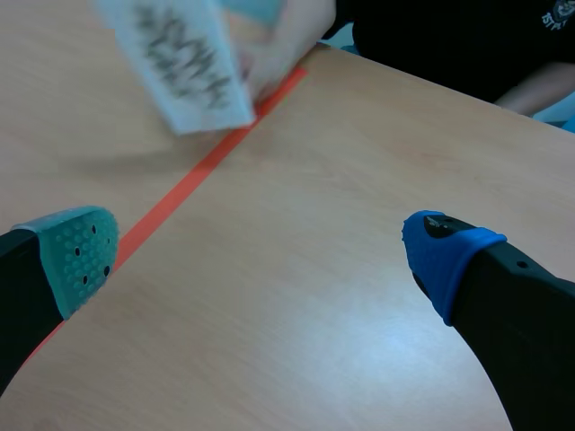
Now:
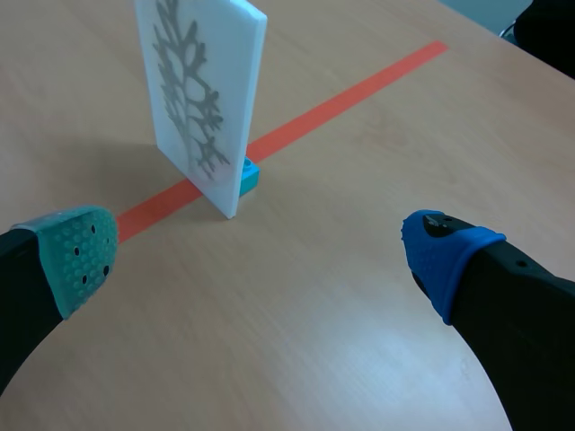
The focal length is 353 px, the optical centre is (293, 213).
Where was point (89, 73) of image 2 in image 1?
[14, 167]
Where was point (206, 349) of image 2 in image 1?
[180, 348]
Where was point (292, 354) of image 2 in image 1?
[243, 331]
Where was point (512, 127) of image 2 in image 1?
[366, 122]
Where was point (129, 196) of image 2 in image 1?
hidden
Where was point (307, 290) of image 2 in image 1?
[242, 285]
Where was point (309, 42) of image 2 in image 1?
hidden
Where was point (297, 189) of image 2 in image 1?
[216, 215]
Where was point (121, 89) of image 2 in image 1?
[48, 173]
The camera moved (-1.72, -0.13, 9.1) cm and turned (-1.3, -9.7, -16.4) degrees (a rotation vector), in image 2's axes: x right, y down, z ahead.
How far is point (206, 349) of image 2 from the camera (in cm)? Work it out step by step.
In image 1: (180, 348)
Lens distortion: small
With the camera's turn undone = (180, 348) rotated by (1.3, 9.7, 16.4) degrees = (213, 306)
Parallax in y = 306 - 349 = -43 px
Pixels from centre = 306 - 213 = 93 px
Depth = (focal length * move down - pixels from centre * move ahead) / parallax = (353 * (-0.13) - 93 * 9.1) / (-43) = (-45.89 - 846.3) / (-43) = -892.19 / (-43) = 20.7 cm
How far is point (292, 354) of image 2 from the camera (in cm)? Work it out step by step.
In image 1: (243, 331)
Lens distortion: small
With the camera's turn undone = (243, 331) rotated by (1.3, 9.7, 16.4) degrees = (273, 310)
Parallax in y = 310 - 354 = -44 px
Pixels from centre = 310 - 213 = 97 px
Depth = (focal length * move down - pixels from centre * move ahead) / parallax = (353 * (-0.13) - 97 * 9.1) / (-44) = (-45.89 - 882.7) / (-44) = -928.59 / (-44) = 21.1 cm
